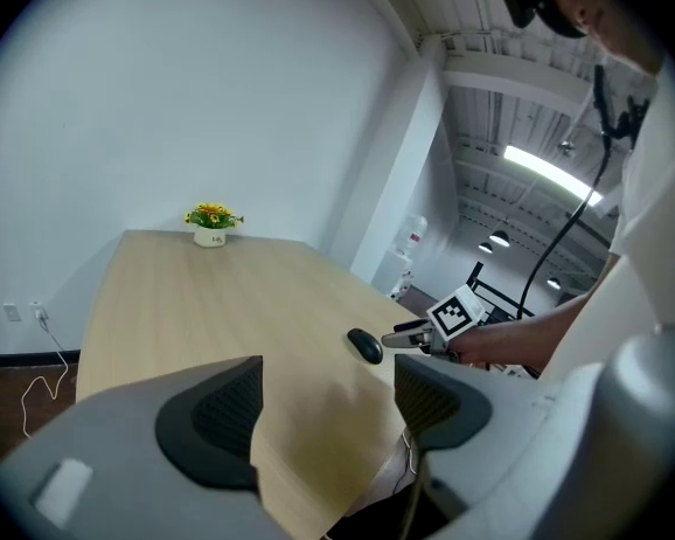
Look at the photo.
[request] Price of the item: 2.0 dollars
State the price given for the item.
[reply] 2.0 dollars
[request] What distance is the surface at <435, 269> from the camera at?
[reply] 506.9 centimetres
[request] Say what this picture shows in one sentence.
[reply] A wide-angle view past two gripper jaws shows a wooden table with a black mouse and a pot of yellow flowers, with a person at the right.
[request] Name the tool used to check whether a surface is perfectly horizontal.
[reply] A spirit level
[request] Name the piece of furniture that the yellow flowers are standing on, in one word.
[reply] Table
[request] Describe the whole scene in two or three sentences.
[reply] A light wooden table stands against a plain pale wall, with a pot of yellow flowers at its far end and a black computer mouse near its right edge. On the right, a person's arm reaches toward the table with a gripping tool that carries a black-and-white square marker. Behind them is a room with a white beamed ceiling, hanging lamps and a water dispenser.
